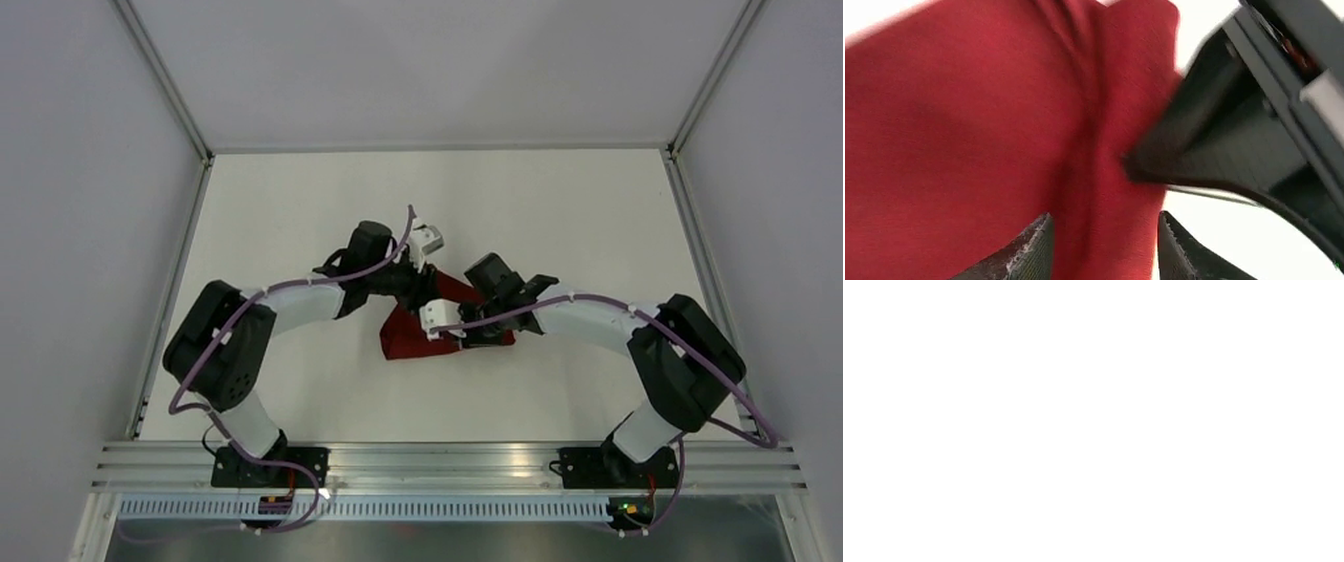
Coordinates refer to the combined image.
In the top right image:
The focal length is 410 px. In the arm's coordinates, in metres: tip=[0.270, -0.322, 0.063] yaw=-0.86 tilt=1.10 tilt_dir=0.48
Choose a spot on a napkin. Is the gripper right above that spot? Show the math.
Napkin: pixel (924, 148)
Where the gripper would land: (1057, 225)
Offset right in the picture ≈ -0.061 m
Offset up in the picture ≈ 0.032 m
Picture right, in the arm's axes = (cos(yaw), sin(yaw)) = (cos(-0.86), sin(-0.86)) = (0.652, -0.758)
Picture up, in the arm's axes = (-sin(yaw), cos(yaw)) = (0.758, 0.652)
Move = offset right · picture right + offset up · picture up = -0.061 · (0.652, -0.758) + 0.032 · (0.758, 0.652) = (-0.016, 0.067) m
New position = tip + move = (0.270, -0.322) + (-0.016, 0.067) = (0.254, -0.255) m
Length of the move = √((-0.016)² + 0.067²) = 0.069 m
Lined up (within 0.02 m)? 0.069 ≥ 0.02, so no
